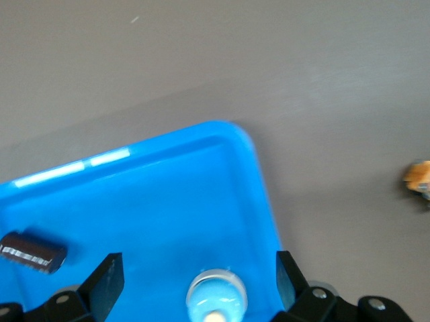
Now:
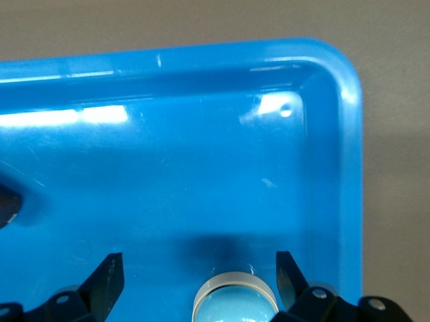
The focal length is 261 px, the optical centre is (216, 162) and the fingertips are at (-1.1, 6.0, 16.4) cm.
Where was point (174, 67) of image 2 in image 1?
[145, 151]
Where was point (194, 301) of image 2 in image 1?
[188, 293]
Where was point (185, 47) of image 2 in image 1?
[148, 139]
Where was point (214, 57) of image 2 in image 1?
[165, 142]
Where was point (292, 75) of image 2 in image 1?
[213, 139]
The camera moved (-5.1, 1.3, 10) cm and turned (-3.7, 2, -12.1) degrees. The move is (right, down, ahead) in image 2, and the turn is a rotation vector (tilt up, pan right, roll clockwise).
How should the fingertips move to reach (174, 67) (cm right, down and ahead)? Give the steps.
In image 1: (145, 151)
Lens distortion: small
With the camera's turn undone = (145, 151) rotated by (3.7, -2, 12.1) degrees = (140, 118)
Shift in y = 118 - 67 = 51 px
Pixels from centre = 118 - 162 = -44 px
Depth = (focal length × move down - pixels from centre × move ahead) / shift = (261 × 1.3 - (-44) × 10) / 51 = (339.3 - (-440)) / 51 = 779.3 / 51 = 15.3 cm
Right of the camera = (x - centre x) × depth / focal length = (174 - 216) × 15.3 / 261 = -2.5 cm
Down from the camera = (y - centre y) × depth / focal length = (67 - 162) × 15.3 / 261 = -5.6 cm
From the fingertips = (right, down, depth) - fingertips = (-2.5, -5.6, 15.3) - (-1.1, 6.0, 16.4) = (-1.4, -11.6, -1.1) cm
Between the fingers? no
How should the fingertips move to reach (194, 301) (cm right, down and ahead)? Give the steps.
In image 1: (188, 293)
Lens distortion: small
With the camera's turn undone = (188, 293) rotated by (3.7, -2, 12.1) degrees = (155, 264)
Shift in x = 155 - 194 = -39 px
Pixels from centre = 155 - 216 = -61 px
Depth = (focal length × move right - pixels from centre × move ahead) / shift = (261 × (-5.1) - (-61) × 10) / (-39) = (-1331.1 - (-610)) / (-39) = -721.1 / (-39) = 18.5 cm
Right of the camera ≈ -1.6 cm
Down from the camera ≈ 10.0 cm
From the fingertips = (right, down, depth) - fingertips = (-1.6, 10.0, 18.5) - (-1.1, 6.0, 16.4) = (-0.5, 4.0, 2.1) cm
Between the fingers? no
